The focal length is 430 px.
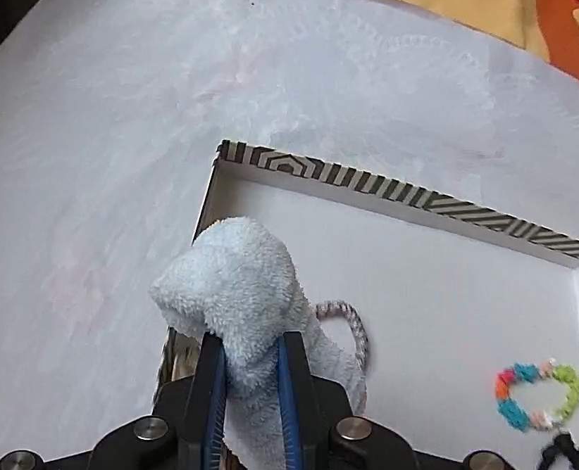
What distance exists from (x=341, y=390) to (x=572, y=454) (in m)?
0.273

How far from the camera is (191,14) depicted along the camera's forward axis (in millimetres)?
322

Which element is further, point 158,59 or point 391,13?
point 391,13

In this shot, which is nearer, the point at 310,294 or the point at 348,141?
the point at 310,294

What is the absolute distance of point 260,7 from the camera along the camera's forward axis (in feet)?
1.081

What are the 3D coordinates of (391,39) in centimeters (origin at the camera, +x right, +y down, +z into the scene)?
(9.2, -16.9, 34.3)

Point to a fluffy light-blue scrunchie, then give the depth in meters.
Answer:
(234, 297), 0.108 meters

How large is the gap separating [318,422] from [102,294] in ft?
0.617

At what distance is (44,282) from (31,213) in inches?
1.95

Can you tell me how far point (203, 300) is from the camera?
0.107 metres

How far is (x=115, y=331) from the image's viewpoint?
223 mm

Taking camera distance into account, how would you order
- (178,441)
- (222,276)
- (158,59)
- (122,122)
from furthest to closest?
(158,59), (122,122), (222,276), (178,441)

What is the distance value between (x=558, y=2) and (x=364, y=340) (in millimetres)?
506

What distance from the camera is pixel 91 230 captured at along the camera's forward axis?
0.247 m

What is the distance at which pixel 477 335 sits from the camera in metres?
0.276

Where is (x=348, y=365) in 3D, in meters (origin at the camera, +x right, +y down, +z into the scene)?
(0.019, 0.042, 0.135)

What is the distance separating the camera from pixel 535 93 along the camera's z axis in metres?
0.360

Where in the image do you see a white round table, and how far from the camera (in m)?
[114,157], 0.275 m

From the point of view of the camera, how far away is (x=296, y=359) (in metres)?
0.105
